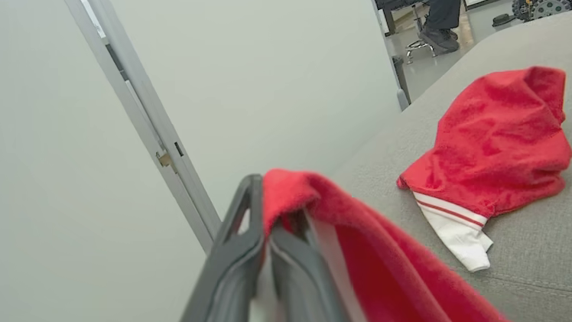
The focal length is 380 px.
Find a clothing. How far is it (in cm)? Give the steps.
Position in the image: (489, 168)
Endpoints: (431, 225), (565, 85)
Span in the image = √((565 − 431)² + (225 − 85)²) = 194 px
True span ≈ 22.7 cm
Depth = focal length × true span / span in the image = 380 × 22.7 / 194 = 44.5 cm
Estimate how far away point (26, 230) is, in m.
0.647
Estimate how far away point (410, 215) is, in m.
0.482
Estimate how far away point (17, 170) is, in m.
0.642
